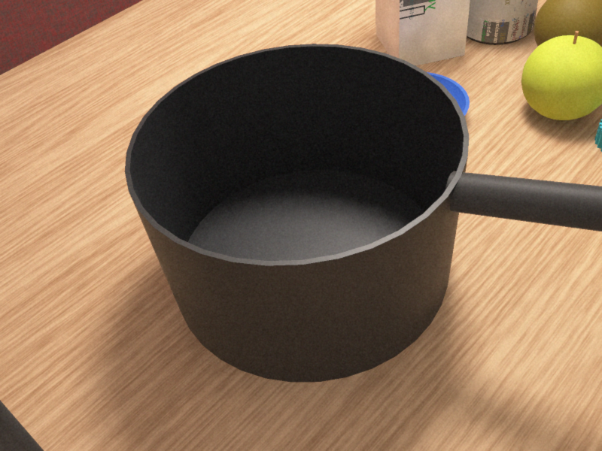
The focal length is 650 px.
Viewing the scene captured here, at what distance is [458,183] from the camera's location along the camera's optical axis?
1.121ft

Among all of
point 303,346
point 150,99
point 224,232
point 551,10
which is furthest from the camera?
point 150,99

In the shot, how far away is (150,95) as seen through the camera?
0.628 m

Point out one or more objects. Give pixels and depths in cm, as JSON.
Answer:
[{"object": "pot", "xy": [315, 192], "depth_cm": 50.7}]

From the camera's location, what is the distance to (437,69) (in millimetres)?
614

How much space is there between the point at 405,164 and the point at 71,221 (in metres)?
0.265

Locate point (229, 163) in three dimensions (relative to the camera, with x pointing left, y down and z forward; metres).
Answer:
(0.054, -0.047, 0.495)

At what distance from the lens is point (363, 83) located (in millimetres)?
455

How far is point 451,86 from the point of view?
56.7 cm

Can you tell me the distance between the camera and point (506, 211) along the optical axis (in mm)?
331

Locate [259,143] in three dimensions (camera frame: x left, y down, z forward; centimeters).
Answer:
(3.1, -6.3, 49.8)

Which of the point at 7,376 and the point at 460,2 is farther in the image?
the point at 460,2

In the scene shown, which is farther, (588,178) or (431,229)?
(588,178)

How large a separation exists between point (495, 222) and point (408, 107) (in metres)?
0.109

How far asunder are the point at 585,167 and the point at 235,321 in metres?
0.309

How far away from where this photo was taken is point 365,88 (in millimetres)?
457

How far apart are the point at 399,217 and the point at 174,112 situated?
0.585 ft

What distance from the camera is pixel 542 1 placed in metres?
0.682
